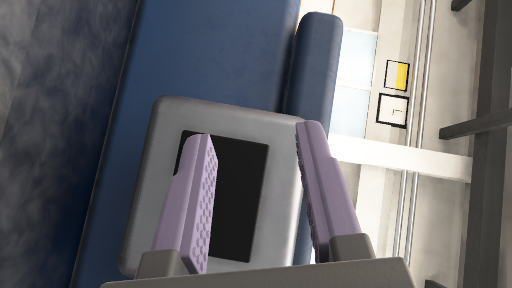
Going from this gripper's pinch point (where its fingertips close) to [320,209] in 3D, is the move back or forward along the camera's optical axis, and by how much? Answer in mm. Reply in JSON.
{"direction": "back", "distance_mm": 40}

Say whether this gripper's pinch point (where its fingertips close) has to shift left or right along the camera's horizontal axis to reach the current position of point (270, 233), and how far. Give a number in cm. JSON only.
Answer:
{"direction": "right", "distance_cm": 3.3}

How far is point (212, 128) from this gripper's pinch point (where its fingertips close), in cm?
59.6

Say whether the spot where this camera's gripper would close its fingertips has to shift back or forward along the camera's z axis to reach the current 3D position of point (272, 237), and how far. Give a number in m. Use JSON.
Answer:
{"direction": "forward", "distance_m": 0.558}

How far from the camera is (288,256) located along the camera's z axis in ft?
2.269

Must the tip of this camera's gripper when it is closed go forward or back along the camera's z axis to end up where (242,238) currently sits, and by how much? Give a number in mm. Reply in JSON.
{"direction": "forward", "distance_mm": 522}

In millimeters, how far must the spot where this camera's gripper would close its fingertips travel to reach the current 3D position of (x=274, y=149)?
585

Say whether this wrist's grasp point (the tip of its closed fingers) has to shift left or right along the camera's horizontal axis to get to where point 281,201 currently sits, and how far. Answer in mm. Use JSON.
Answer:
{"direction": "right", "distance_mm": 59}

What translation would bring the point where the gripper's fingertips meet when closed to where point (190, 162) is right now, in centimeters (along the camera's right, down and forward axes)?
(-2.4, 0.7, -1.7)

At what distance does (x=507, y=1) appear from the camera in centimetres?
381.5

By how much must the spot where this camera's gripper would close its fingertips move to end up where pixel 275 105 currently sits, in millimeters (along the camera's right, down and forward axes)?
(57, -111, 757)

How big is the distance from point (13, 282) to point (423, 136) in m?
4.787

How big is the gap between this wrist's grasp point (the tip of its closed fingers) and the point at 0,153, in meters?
0.604

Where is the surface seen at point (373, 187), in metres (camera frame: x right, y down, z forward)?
(1.552, 0.575, 4.053)

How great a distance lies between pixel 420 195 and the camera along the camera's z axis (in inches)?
169.39

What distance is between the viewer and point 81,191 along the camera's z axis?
82.0 centimetres

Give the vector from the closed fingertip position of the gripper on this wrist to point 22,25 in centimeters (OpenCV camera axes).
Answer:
(-37.1, -18.8, 35.7)

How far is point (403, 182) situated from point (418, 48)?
183.5cm

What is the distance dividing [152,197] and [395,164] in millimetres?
3782

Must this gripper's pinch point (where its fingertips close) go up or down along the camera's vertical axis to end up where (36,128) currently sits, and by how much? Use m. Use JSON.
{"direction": "up", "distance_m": 0.030}
